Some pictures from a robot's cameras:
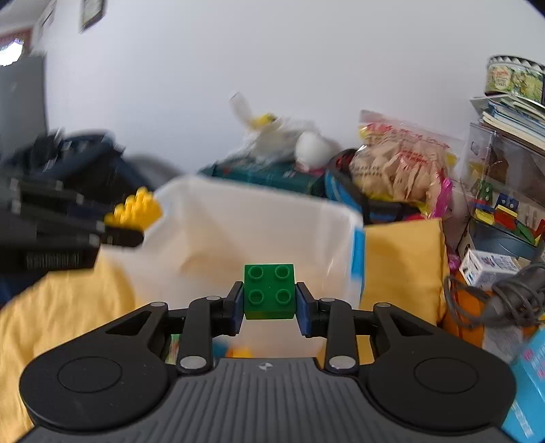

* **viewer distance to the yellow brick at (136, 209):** 7 inches
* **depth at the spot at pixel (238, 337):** 10 inches
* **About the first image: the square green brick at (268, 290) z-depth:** 5 inches
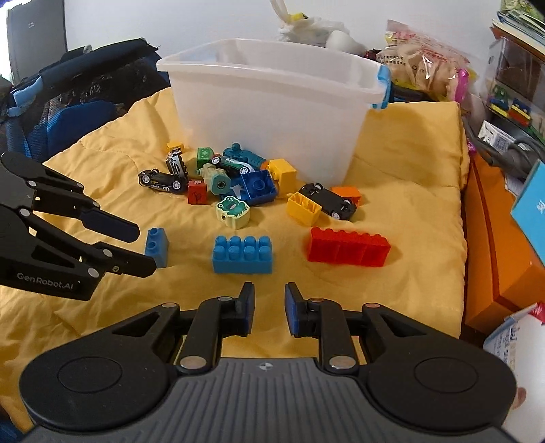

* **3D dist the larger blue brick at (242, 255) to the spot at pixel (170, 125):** 12 inches
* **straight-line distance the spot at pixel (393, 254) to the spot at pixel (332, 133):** 5 inches
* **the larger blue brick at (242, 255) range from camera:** 8 inches
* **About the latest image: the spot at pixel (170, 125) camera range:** 15 inches
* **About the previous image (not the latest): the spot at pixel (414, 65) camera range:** 18 inches
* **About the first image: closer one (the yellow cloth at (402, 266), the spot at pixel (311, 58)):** the yellow cloth at (402, 266)
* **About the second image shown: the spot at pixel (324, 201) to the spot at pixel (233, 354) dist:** 7 inches
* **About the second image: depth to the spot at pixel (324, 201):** 10 inches
